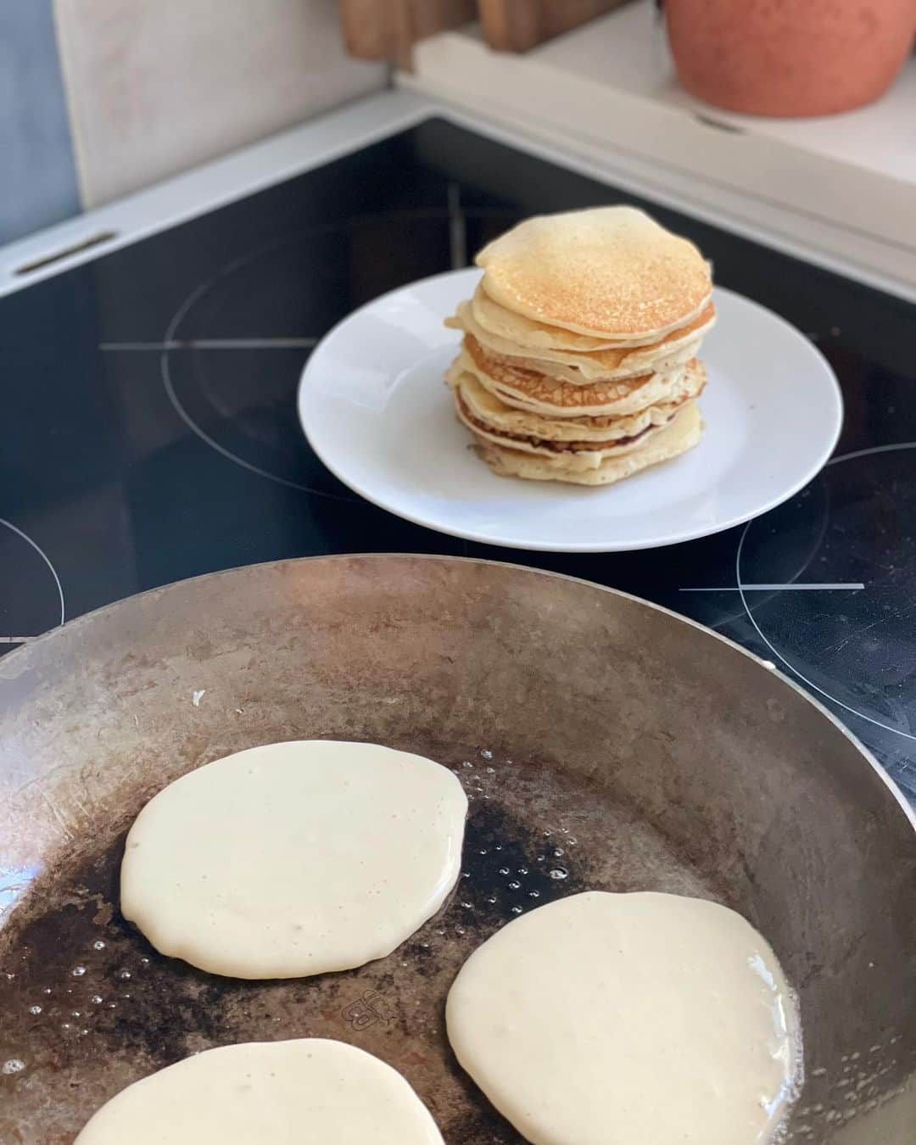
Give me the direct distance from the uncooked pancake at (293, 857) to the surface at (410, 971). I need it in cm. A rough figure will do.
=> 6 centimeters
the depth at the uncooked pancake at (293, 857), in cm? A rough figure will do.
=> 71 centimeters
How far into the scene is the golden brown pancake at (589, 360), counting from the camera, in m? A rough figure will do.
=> 0.77 meters
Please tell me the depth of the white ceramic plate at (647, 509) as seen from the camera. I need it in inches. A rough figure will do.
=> 31 inches
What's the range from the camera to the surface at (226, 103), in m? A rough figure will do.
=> 1.07 meters
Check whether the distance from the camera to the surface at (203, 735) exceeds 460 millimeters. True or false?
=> true
